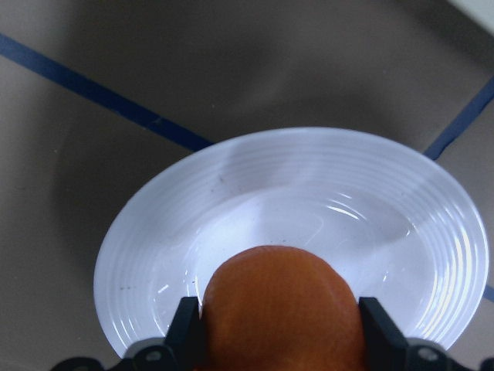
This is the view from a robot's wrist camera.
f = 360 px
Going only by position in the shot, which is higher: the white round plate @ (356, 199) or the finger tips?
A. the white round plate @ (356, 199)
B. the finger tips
A
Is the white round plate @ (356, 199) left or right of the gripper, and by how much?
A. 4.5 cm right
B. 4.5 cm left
A
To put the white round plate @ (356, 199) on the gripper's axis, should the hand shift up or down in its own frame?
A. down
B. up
B
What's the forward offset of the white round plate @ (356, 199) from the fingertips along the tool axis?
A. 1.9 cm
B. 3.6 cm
B
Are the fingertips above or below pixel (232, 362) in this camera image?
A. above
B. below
A
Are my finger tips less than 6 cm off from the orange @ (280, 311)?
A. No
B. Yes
B
